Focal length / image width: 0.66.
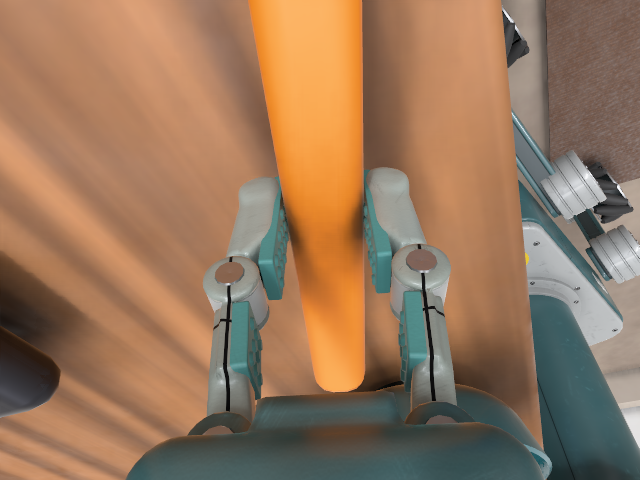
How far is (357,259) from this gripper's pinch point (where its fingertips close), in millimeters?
17

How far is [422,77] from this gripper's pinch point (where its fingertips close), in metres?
0.055

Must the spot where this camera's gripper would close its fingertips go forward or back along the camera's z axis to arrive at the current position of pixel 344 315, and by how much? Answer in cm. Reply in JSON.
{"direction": "forward", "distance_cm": 2.2}

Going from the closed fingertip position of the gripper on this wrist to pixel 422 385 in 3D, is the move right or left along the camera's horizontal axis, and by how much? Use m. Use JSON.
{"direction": "right", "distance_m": 0.017}

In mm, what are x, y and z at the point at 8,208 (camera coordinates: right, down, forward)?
(-122, -12, 167)

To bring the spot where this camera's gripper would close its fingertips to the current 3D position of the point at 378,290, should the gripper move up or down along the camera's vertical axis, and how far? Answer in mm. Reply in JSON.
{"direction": "down", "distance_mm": 19}

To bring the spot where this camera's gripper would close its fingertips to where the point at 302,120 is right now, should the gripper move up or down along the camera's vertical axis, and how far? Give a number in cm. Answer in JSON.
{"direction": "up", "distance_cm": 2.0}

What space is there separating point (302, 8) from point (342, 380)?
0.138 meters

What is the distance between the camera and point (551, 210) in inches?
25.56

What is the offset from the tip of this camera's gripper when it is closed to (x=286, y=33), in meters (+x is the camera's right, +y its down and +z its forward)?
(-0.008, -0.032, -0.040)

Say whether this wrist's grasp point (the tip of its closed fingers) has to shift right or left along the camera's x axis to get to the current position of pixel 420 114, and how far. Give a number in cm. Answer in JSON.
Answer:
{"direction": "right", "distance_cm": 3.2}

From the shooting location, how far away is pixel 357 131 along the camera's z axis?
0.098 metres

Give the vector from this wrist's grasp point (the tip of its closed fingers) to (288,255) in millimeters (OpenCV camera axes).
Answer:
(-15, 13, 68)

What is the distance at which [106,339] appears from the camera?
0.761ft

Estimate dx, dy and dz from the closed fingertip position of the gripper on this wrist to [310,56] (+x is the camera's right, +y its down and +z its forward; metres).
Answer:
(-0.003, -0.029, -0.037)

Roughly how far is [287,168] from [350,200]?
0.060 feet

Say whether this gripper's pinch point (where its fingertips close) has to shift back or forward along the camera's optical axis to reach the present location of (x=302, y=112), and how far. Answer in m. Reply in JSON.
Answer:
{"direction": "back", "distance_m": 0.029}

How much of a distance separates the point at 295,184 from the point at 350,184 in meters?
0.014

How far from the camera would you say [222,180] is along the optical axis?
159 millimetres

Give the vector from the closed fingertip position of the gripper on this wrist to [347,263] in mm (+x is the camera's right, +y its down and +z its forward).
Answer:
(7, 13, 5)
